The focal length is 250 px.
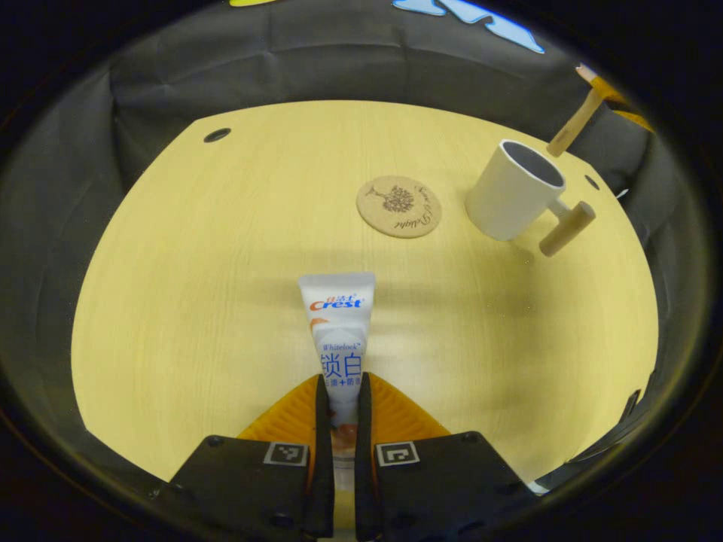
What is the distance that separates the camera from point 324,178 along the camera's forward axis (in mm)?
253

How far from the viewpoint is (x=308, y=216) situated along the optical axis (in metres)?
0.224

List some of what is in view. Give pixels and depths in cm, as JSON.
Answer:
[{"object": "toothpaste tube", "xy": [339, 331], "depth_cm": 12.0}]

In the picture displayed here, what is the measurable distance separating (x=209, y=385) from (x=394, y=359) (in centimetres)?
14.9

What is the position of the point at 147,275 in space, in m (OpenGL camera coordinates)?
(-0.223, -0.004, -0.176)

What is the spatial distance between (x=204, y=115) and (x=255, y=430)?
34.26 inches

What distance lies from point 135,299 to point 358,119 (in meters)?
0.446

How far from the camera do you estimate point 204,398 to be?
0.134 meters

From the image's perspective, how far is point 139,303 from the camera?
161mm

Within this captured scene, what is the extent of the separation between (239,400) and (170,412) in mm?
78

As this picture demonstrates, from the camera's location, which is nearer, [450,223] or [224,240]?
[224,240]

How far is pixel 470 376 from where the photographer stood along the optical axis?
16.5cm

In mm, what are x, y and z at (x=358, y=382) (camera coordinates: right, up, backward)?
(0, -67, -114)

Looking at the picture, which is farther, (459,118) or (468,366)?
(459,118)

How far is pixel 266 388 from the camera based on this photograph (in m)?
0.148

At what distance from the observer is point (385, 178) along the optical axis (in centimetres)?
25.5

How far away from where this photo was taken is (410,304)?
19.1 cm
